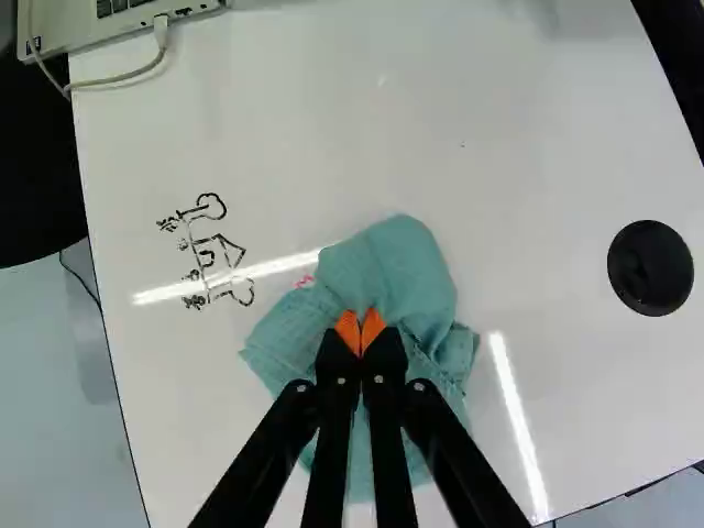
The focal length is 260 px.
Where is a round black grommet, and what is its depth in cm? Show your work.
Pixel: (650, 267)
Edges: (650, 220), (650, 316)
Apparent size = 316 - 220 = 96 px
Physical size ≈ 9.1 cm
Depth = focal length · physical size / apparent size = 260 · 9.1 / 96 = 24.6 cm
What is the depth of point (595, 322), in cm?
23.7
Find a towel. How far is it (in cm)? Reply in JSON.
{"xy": [397, 270], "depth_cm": 20.6}
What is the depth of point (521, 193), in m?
0.247
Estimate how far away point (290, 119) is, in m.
0.250
